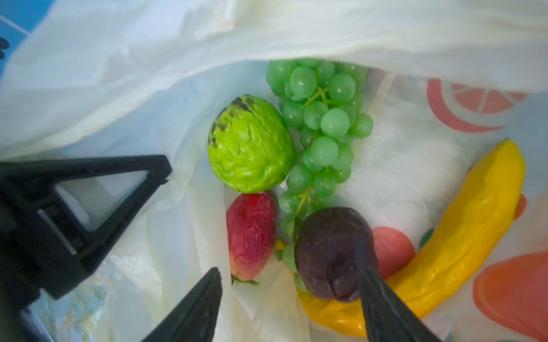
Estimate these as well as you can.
(1) Quick one: depth of the spot at pixel (380,242)?
Solution: 15.6 cm
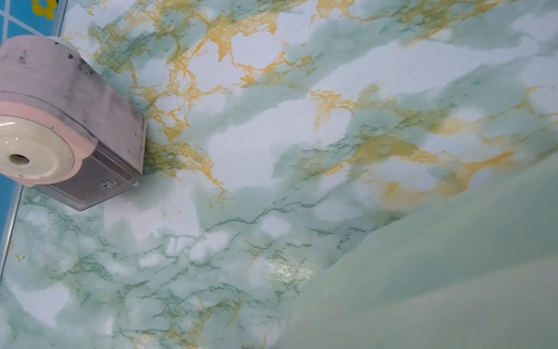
(2) Quick one: depth of the spot at pixel (72,183)?
Solution: 18.3 cm
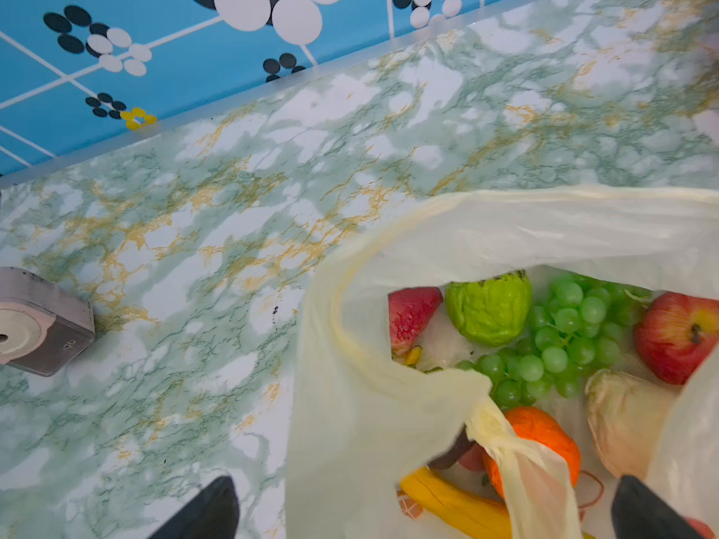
(3) Quick one: depth of the spot at pixel (26,501)?
Solution: 41.1 cm
